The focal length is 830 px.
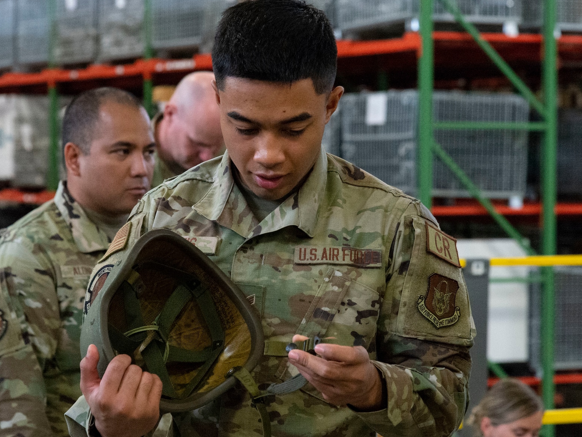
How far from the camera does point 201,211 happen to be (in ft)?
4.80

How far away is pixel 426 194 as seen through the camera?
5.28 meters

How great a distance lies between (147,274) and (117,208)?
95 centimetres

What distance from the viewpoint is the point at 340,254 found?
1.41 m

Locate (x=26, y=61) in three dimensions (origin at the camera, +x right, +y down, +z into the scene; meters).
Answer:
(-2.46, -1.46, 7.69)

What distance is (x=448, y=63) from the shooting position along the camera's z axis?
6.51 metres

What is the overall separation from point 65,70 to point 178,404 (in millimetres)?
6741

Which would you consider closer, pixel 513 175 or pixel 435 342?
pixel 435 342

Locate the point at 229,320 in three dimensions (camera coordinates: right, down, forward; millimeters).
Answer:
(-106, 176, 1430)

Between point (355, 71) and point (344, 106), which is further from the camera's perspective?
point (355, 71)

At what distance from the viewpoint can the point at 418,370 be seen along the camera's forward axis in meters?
1.33

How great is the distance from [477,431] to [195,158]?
1.64 metres

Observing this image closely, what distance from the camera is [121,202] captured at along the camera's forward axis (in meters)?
2.35

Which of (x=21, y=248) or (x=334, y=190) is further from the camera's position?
(x=21, y=248)

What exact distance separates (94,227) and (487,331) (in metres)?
1.52

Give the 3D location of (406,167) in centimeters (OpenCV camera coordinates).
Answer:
(73, -32, 532)

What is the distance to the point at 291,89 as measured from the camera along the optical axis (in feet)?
4.36

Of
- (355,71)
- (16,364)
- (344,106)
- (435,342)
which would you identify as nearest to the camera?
(435,342)

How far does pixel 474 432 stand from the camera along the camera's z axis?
11.5 feet

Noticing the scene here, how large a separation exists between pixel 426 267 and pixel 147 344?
48cm

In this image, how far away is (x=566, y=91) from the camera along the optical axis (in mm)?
6560

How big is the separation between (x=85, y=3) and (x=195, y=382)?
6.13 metres

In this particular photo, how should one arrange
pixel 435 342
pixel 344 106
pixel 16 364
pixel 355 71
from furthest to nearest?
pixel 355 71 > pixel 344 106 > pixel 16 364 > pixel 435 342
